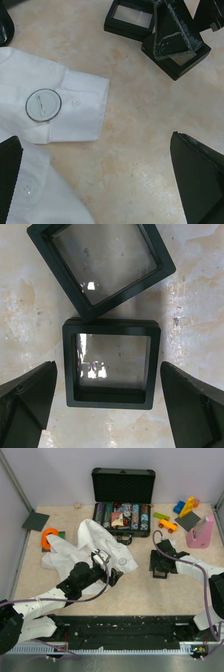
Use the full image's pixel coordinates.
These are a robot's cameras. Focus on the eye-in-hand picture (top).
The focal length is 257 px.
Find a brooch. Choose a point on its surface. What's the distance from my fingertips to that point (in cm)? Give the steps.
Where the fingertips would meet: pixel (98, 140), depth ≈ 14.9 cm
Brooch: pixel (43, 105), depth ≈ 30.7 cm
Forward = object depth - fingertip depth = 30.7 - 14.9 = 15.8 cm
Right of the fingertips ≈ -6.6 cm
Down from the fingertips ≈ -2.2 cm
Distance = √(forward² + right² + down²) = √(15.8² + (-6.6)² + (-2.2)²) = 17.3 cm
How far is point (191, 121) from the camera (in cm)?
32.2
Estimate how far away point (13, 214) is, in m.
0.21
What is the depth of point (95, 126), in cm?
29.4
